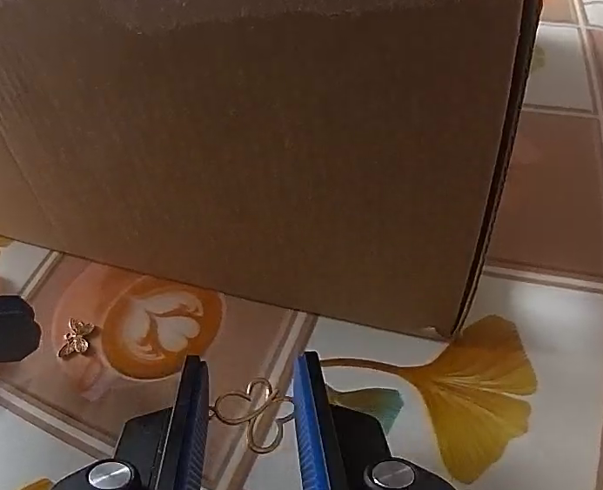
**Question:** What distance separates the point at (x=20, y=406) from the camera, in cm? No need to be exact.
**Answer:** 14

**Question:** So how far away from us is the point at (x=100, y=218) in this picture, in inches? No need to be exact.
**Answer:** 6

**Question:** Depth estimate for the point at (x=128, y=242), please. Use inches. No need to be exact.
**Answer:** 6

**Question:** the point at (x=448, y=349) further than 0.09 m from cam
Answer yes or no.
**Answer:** yes

